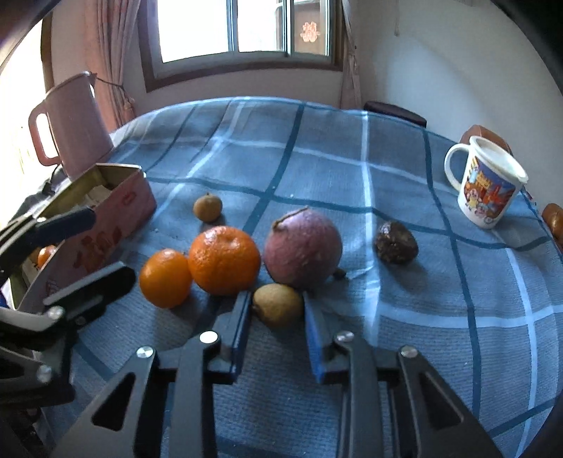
1. Which object is physically narrower, the purple-red fruit at (x=303, y=242) or the tan round fruit at (x=276, y=304)?
the tan round fruit
2. The tan round fruit at (x=276, y=304) stays put; if you carried the dark wrinkled fruit at (x=396, y=243) there, would you move it right or left across the image?
left
3. If the purple-red fruit at (x=303, y=242) stays put, which way does the dark wrinkled fruit at (x=396, y=243) go to reach it, right or left?
left
